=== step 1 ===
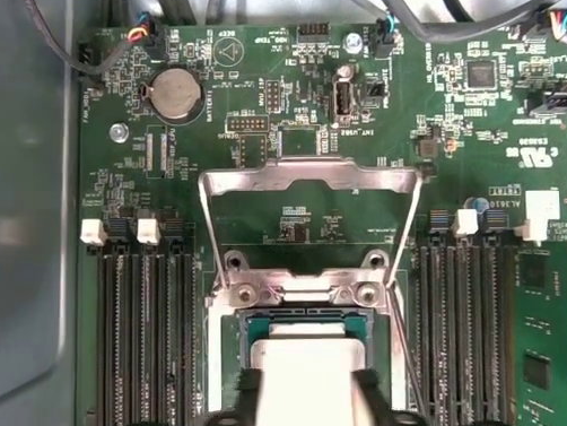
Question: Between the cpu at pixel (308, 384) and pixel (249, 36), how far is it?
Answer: 13.8 cm.

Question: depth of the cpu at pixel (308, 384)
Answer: 16.2 cm.

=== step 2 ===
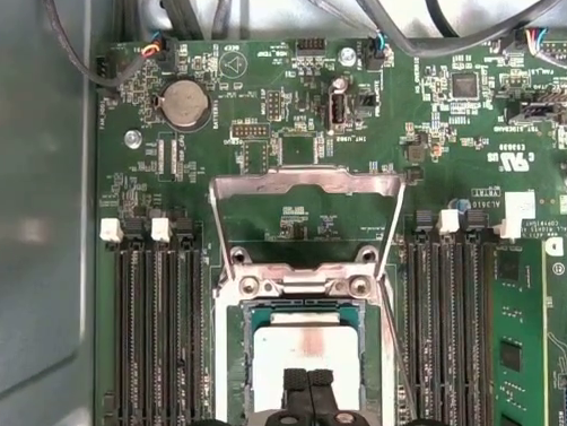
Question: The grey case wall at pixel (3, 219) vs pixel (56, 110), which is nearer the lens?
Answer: The grey case wall at pixel (3, 219).

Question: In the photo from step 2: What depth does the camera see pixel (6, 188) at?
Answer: 13.8 cm.

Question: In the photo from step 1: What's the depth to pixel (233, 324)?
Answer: 17.3 cm.

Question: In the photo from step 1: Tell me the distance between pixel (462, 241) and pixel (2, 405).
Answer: 16.4 cm.

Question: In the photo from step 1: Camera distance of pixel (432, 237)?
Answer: 16.6 cm.

